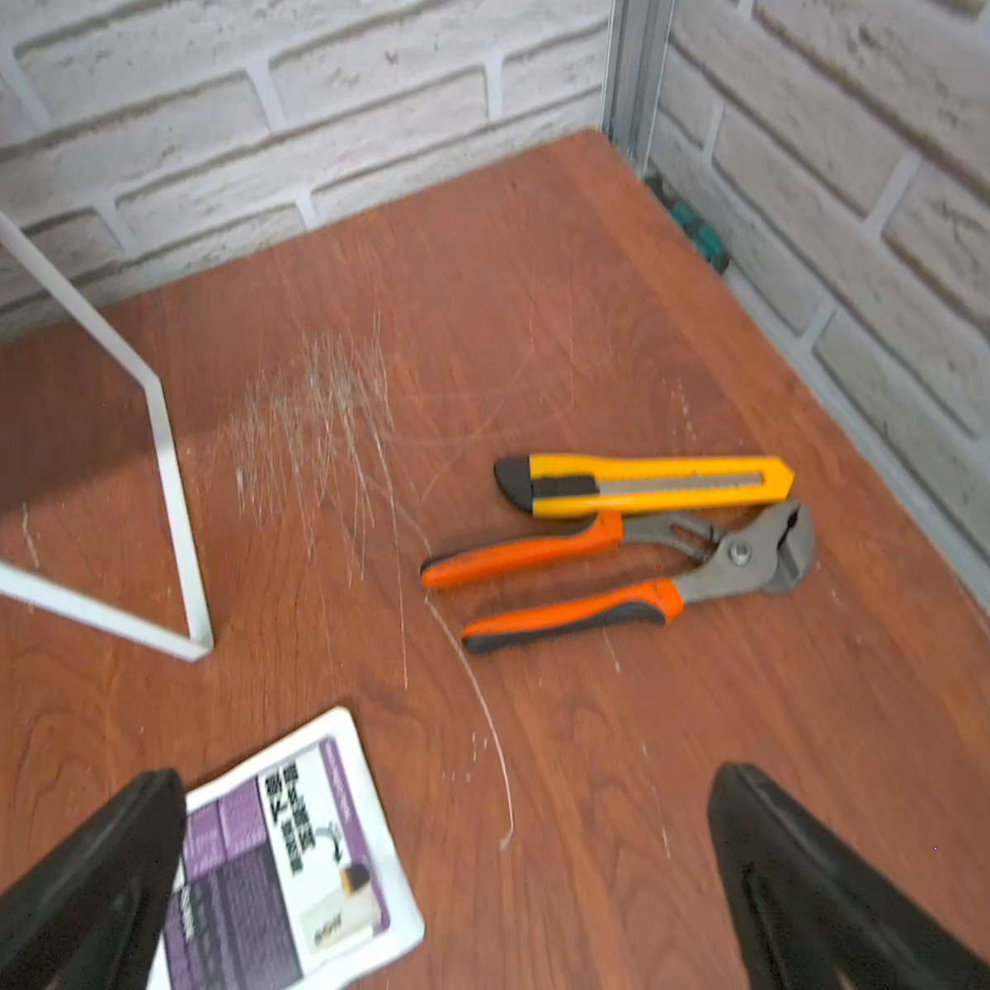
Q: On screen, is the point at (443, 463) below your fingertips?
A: nope
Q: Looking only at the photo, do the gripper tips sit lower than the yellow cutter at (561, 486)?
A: yep
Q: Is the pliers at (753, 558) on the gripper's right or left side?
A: right
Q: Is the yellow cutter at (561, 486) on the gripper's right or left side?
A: right
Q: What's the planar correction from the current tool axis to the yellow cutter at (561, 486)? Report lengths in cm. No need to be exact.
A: right: 6 cm, then down: 5 cm
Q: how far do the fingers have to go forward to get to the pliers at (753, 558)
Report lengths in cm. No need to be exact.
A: 18 cm
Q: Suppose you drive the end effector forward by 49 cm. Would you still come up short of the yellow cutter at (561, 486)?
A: nope
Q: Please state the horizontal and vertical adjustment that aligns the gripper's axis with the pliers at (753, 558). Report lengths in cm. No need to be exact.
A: right: 16 cm, then down: 7 cm
